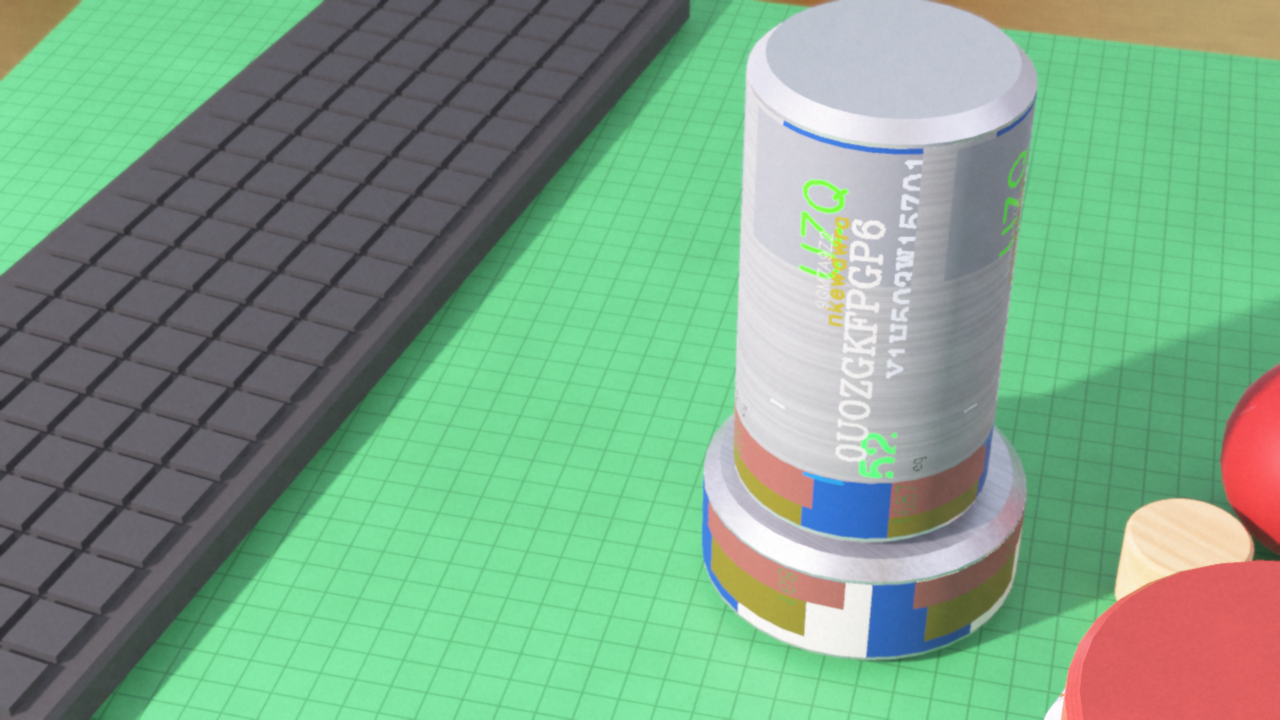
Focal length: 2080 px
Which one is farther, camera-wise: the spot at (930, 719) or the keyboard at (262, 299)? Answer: The keyboard at (262, 299)
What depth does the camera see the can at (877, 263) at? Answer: 0.467 m
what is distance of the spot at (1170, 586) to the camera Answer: 0.340 m
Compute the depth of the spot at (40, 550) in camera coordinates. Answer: 0.547 m
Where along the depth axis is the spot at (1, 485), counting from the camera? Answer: 0.568 m
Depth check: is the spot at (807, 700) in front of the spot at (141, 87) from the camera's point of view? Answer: Yes
